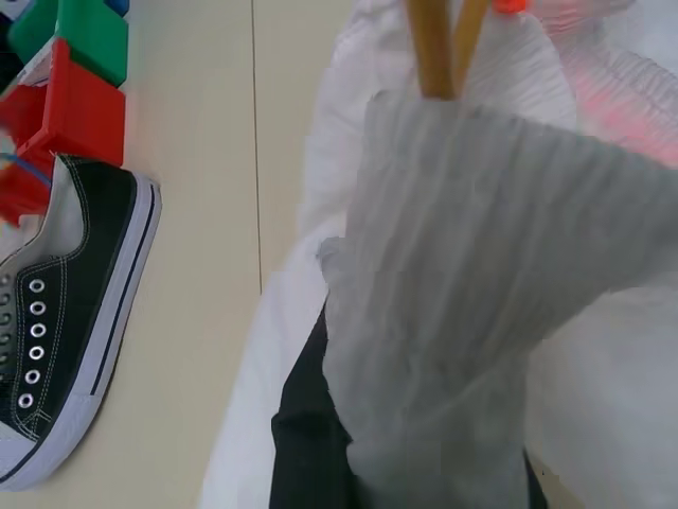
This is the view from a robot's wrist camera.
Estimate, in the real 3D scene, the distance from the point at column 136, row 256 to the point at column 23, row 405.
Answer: 0.135 m
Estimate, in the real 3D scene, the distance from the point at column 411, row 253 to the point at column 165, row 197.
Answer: 0.333 m
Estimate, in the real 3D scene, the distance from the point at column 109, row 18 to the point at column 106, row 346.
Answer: 0.414 m
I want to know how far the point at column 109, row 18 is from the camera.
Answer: 0.500 m
